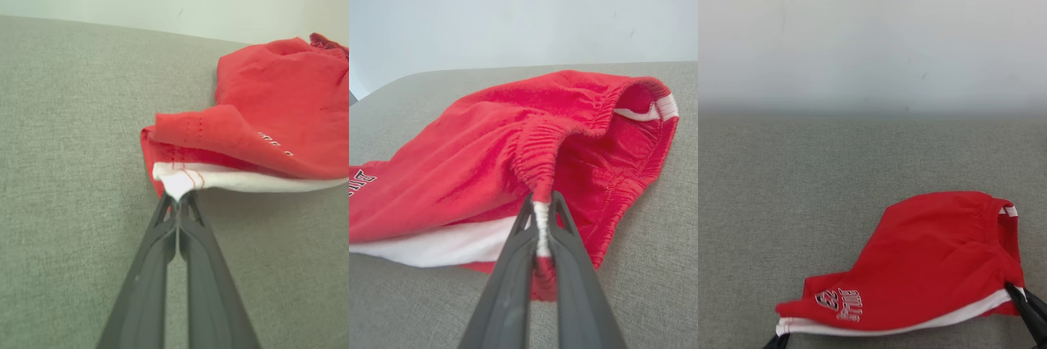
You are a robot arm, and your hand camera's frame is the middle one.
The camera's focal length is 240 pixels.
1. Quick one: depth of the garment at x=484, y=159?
About 15.7 centimetres.
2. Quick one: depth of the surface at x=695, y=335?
About 10.2 centimetres.
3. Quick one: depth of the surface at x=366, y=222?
About 17.9 centimetres.
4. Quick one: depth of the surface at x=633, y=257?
About 14.0 centimetres.
